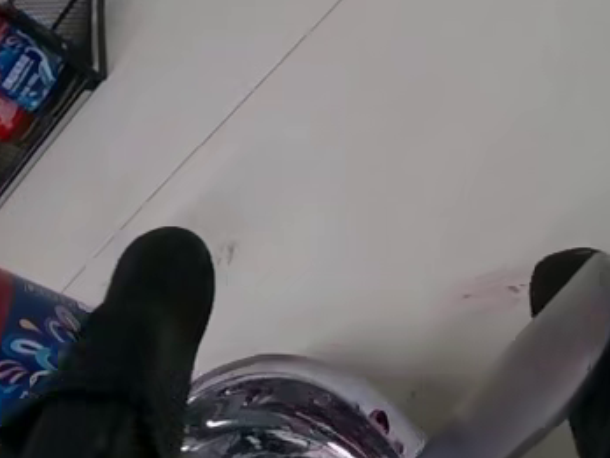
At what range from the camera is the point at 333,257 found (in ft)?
0.656

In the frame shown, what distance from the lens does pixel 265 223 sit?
238 millimetres

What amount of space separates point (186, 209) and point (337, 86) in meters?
0.084

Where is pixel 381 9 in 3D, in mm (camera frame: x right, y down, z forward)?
(28, -79, 249)

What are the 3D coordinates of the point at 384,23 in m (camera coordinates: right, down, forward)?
(0.028, -0.073, 0.244)

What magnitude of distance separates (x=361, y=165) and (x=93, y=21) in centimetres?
36.4

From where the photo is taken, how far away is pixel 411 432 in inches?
4.82

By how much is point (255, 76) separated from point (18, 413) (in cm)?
24.3

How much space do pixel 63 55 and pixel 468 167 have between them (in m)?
0.352

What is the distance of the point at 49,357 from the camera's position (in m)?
0.233

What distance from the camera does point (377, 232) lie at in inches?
7.51

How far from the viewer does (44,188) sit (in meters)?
0.446

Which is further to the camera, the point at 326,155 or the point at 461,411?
the point at 326,155

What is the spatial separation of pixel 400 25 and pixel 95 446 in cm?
19.9

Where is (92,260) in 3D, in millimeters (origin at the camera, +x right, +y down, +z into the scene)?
(-104, 15, 336)

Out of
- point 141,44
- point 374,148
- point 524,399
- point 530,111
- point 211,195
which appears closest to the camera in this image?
point 524,399

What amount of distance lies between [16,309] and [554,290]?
189 mm

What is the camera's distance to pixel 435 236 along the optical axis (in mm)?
173

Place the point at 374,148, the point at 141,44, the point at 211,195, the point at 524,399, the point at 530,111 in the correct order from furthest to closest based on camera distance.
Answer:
the point at 141,44 → the point at 211,195 → the point at 374,148 → the point at 530,111 → the point at 524,399

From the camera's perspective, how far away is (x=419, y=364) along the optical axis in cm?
15.9

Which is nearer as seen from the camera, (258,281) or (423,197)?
(423,197)

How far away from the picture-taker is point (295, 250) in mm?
217

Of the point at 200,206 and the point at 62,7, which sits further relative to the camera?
the point at 62,7
